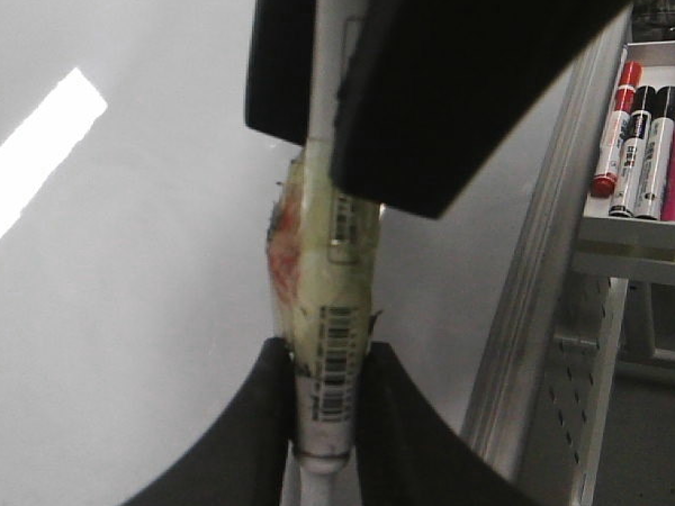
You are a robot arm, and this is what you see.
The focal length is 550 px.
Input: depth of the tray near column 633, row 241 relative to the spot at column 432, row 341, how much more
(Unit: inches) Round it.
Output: 9 inches
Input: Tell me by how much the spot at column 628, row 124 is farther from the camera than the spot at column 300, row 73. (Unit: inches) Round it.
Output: 13 inches
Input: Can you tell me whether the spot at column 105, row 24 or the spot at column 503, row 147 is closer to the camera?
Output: the spot at column 105, row 24
